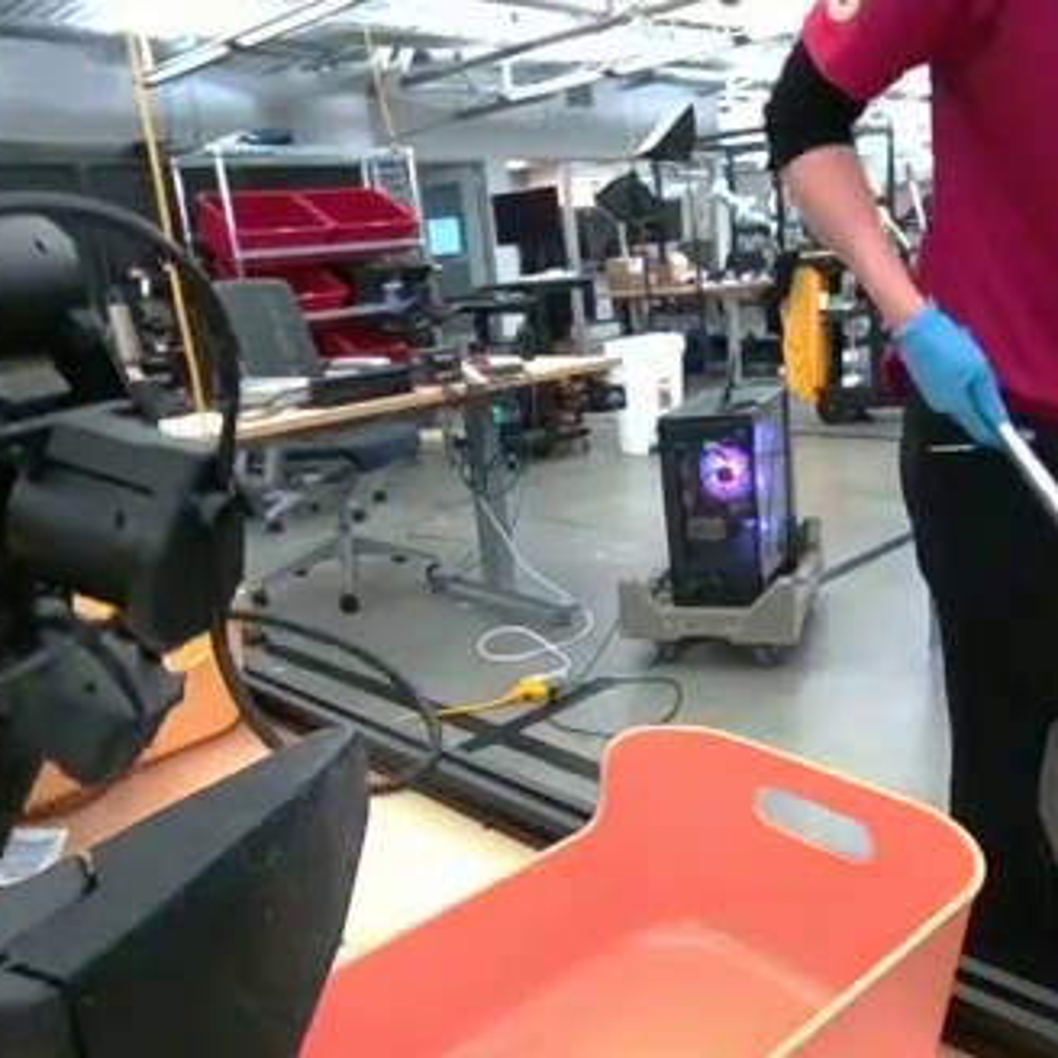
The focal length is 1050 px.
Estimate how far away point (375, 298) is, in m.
4.557
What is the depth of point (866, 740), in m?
2.151
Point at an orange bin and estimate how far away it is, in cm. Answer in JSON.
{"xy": [672, 1001], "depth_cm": 34.9}
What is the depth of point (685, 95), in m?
5.010
